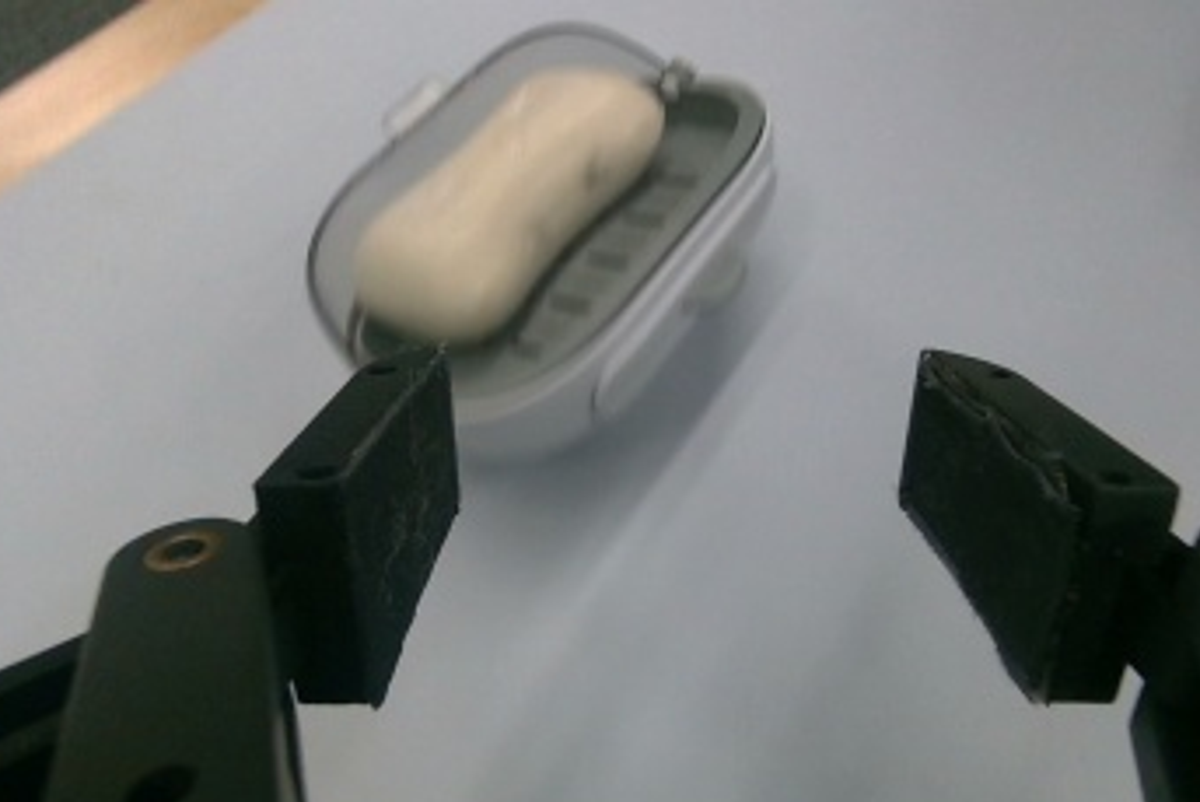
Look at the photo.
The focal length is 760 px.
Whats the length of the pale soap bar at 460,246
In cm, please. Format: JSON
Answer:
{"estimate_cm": 8.8}
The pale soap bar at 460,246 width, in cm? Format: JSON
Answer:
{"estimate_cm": 3.4}
